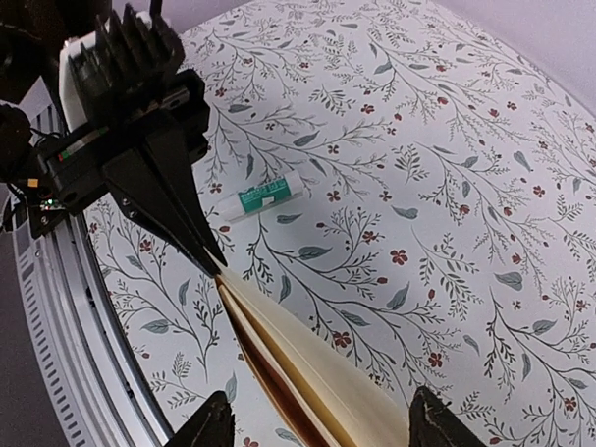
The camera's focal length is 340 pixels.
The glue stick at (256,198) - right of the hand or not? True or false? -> false
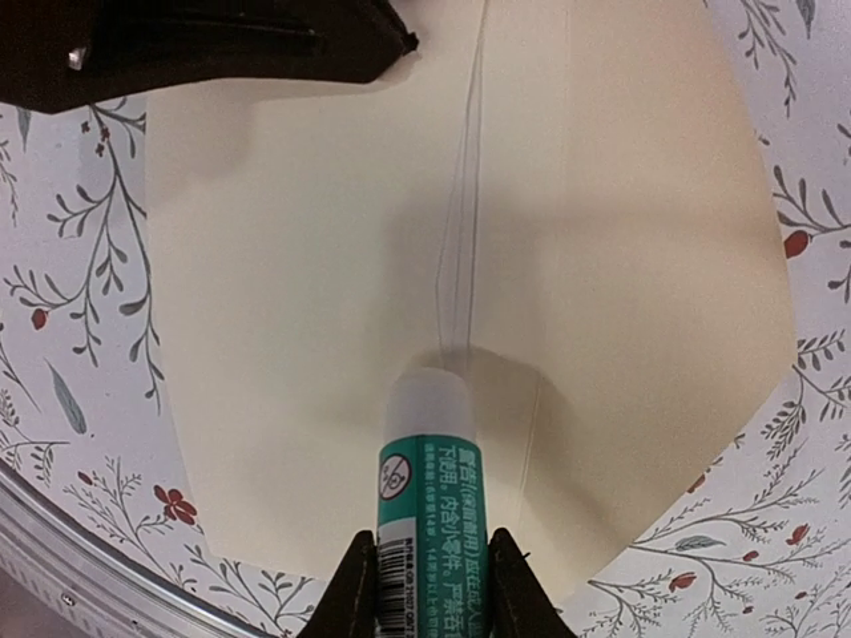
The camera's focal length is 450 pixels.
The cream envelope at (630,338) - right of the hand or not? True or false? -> true
